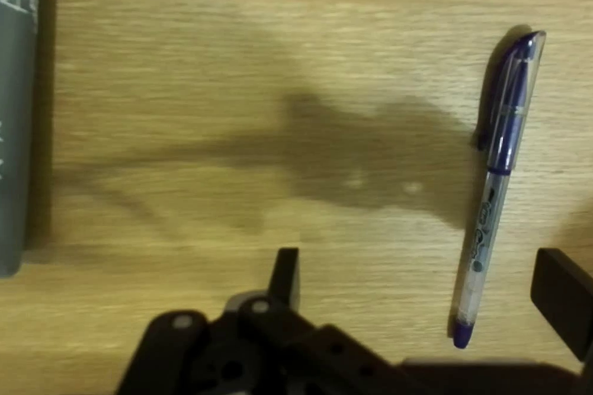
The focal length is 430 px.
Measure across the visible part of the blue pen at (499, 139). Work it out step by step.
Real size ≈ 12.9 cm
Edge pixels: (455, 318), (526, 35)
Size in the image = √((526 − 455)² + (318 − 35)²) = 292 px
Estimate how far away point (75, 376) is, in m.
0.21
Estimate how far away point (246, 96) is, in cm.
16.9
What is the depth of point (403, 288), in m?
0.21
